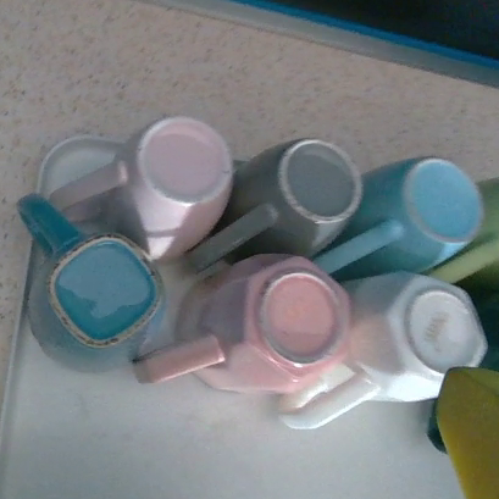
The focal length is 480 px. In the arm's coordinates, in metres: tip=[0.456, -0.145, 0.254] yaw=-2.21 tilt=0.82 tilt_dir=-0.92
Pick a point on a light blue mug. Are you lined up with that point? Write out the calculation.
Light blue mug: pixel (95, 301)
Spot straight below the gripper: (102, 375)
Offset right in the picture ~ -0.013 m
Offset up in the picture ~ 0.035 m
Picture right, in the arm's axes = (cos(yaw), sin(yaw)) = (cos(-2.21), sin(-2.21)) = (-0.597, -0.803)
Picture up, in the arm's axes = (-sin(yaw), cos(yaw)) = (0.803, -0.597)
Move = offset right * picture right + offset up * picture up = -0.013 * (-0.597, -0.803) + 0.035 * (0.803, -0.597) = (0.036, -0.010) m
Goal = tip + move = (0.456, -0.145) + (0.036, -0.010) = (0.492, -0.155) m
Distance to move = sqrt(0.036**2 + (-0.010)**2) = 0.037 m
Lined up (within 0.02 m)? 0.037 >= 0.02, so no
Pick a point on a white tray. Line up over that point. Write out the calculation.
White tray: pixel (90, 442)
Spot straight below the gripper: (102, 375)
Offset right in the picture ~ -0.004 m
Offset up in the picture ~ -0.039 m
Picture right, in the arm's axes = (cos(yaw), sin(yaw)) = (cos(-2.21), sin(-2.21)) = (-0.597, -0.803)
Picture up, in the arm's axes = (-sin(yaw), cos(yaw)) = (0.803, -0.597)
Move = offset right * picture right + offset up * picture up = -0.004 * (-0.597, -0.803) + (-0.039) * (0.803, -0.597) = (-0.029, 0.026) m
Goal = tip + move = (0.456, -0.145) + (-0.029, 0.026) = (0.427, -0.119) m
Distance to move = sqrt((-0.029)**2 + 0.026**2) = 0.039 m
Already lined up (within 0.02 m)? 0.039 >= 0.02, so no
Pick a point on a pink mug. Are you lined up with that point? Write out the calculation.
Pink mug: pixel (261, 327)
Spot straight below the gripper: (102, 375)
Offset right in the picture ~ 0.067 m
Offset up in the picture ~ 0.025 m
Picture right, in the arm's axes = (cos(yaw), sin(yaw)) = (cos(-2.21), sin(-2.21)) = (-0.597, -0.803)
Picture up, in the arm's axes = (-sin(yaw), cos(yaw)) = (0.803, -0.597)
Move = offset right * picture right + offset up * picture up = 0.067 * (-0.597, -0.803) + 0.025 * (0.803, -0.597) = (-0.020, -0.069) m
Goal = tip + move = (0.456, -0.145) + (-0.020, -0.069) = (0.436, -0.214) m
Distance to move = sqrt((-0.020)**2 + (-0.069)**2) = 0.072 m
Lined up (within 0.02 m)? 0.072 >= 0.02, so no
